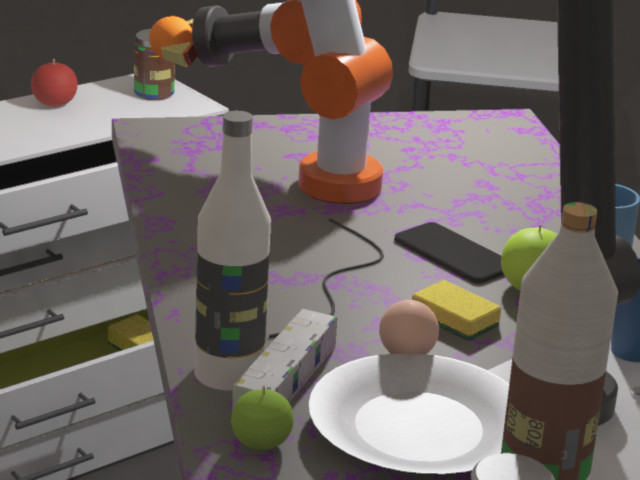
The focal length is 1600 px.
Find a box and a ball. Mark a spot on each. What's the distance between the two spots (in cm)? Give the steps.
Box: at (291, 356), depth ≈ 171.6 cm
Ball: at (409, 328), depth ≈ 176.1 cm
Gap across the image ≈ 13.2 cm
Depth gap = 176.1 - 171.6 = 4.5 cm
Distance = √(gap across the image² + depth gap²) = √(13.2² + 4.5²) = 13.9 cm
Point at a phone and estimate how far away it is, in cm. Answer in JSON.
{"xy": [452, 251], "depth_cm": 203.6}
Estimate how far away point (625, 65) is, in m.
5.005
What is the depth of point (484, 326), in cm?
185.8
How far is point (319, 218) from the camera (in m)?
2.123
